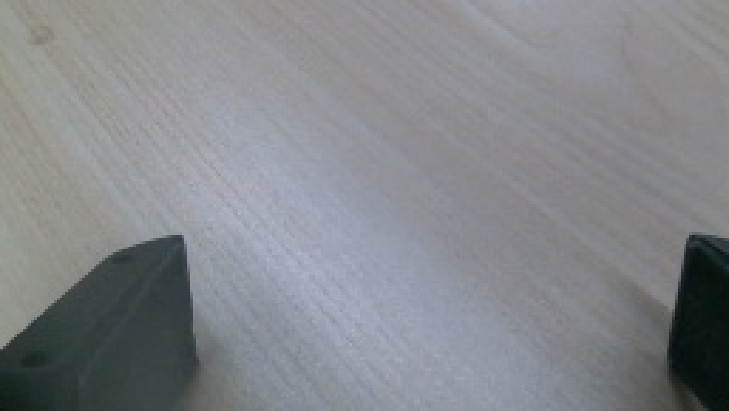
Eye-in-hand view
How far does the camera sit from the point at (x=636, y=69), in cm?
Approx. 13.3 cm
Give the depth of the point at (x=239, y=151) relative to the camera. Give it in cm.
Approx. 12.5 cm
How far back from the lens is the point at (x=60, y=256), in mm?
Approx. 113 mm
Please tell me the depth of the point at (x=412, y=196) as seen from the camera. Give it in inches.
Approx. 4.6 in
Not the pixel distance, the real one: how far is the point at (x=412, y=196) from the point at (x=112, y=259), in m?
Approx. 0.056 m
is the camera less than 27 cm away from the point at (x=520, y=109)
Yep
